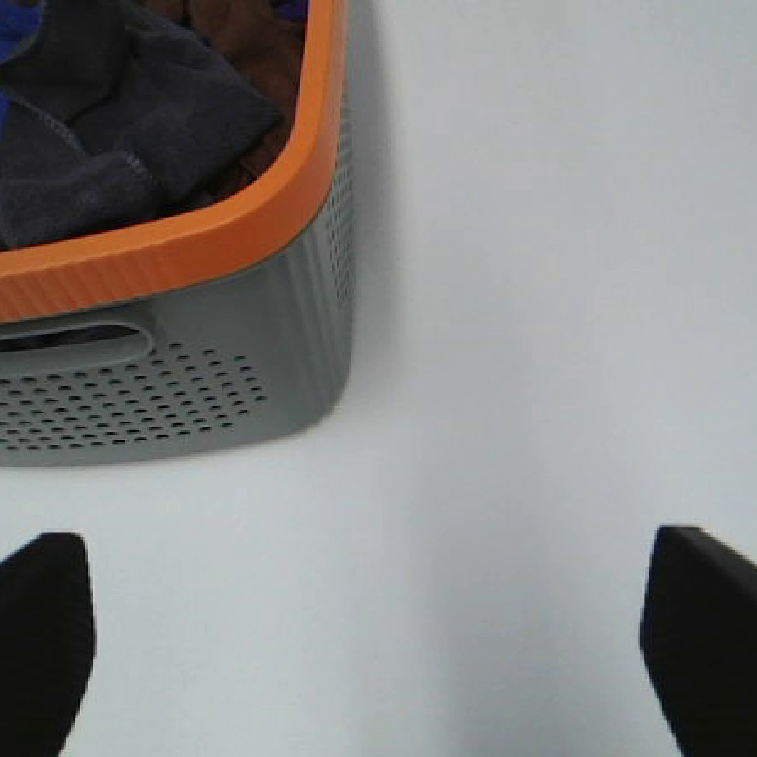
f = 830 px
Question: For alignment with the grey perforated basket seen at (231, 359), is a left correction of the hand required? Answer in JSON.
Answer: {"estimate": true}

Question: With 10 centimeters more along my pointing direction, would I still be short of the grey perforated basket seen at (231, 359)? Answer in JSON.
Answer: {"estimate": true}

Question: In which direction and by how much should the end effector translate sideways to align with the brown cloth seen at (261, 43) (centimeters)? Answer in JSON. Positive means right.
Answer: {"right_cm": -4.9}

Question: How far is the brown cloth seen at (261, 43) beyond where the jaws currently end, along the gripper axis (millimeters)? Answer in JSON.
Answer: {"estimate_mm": 373}

